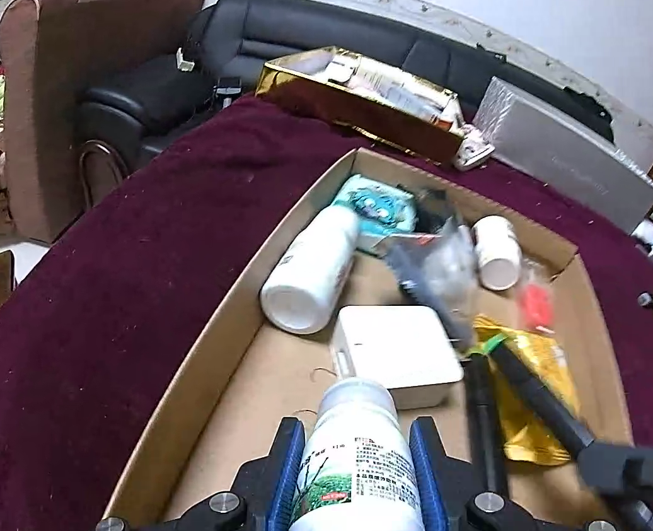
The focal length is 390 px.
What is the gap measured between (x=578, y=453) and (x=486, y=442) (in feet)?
0.141

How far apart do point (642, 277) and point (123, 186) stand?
0.579 metres

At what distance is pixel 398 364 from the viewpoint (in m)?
0.155

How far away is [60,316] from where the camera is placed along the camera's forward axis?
0.153 meters

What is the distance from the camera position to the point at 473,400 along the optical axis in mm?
163

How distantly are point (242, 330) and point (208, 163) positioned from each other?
16.8 cm

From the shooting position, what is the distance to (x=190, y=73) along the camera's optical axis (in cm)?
125.0

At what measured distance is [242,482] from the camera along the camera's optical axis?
0.079 meters

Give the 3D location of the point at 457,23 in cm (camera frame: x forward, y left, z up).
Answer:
(135.6, -52.2, 106.2)

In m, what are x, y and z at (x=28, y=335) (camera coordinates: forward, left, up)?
(0.140, 0.140, -0.025)

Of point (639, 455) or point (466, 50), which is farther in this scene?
point (466, 50)

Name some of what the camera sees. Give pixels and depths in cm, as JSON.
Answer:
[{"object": "cardboard tray", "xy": [201, 347], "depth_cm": 12.9}, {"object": "white box", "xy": [396, 354], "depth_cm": 15.9}, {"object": "white bottle", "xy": [358, 505], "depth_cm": 6.9}, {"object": "silver box", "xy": [566, 164], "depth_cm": 45.9}, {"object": "dark red cloth", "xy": [100, 284], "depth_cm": 17.3}, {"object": "yellow packet", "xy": [523, 422], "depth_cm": 15.2}]

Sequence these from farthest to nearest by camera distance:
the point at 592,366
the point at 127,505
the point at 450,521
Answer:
the point at 592,366
the point at 127,505
the point at 450,521

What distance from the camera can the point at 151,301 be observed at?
0.576 feet

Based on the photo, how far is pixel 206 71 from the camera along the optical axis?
1.317 metres

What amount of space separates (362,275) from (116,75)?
4.255ft

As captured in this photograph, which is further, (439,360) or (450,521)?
(439,360)

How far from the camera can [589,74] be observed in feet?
4.316
